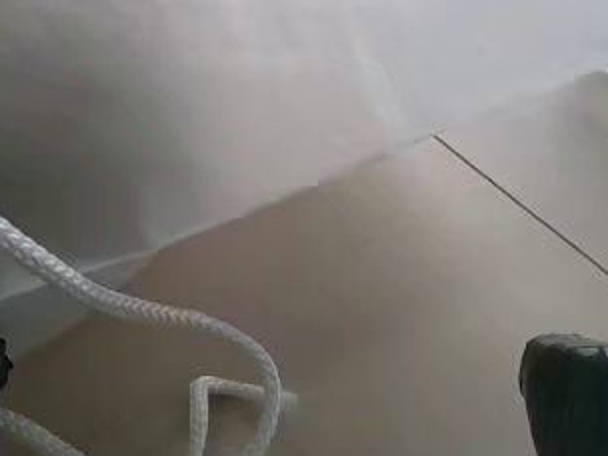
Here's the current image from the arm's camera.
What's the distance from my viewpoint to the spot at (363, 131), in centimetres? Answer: Roughly 16.0 centimetres.
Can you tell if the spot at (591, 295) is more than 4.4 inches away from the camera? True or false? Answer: true
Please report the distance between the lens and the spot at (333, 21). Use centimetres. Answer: Roughly 15.6 centimetres from the viewpoint.
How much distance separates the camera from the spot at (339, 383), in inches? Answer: 6.9 inches.
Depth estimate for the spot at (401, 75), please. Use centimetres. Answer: Roughly 16.1 centimetres.
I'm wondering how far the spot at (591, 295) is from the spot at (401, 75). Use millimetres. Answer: Straight line: 119 millimetres.
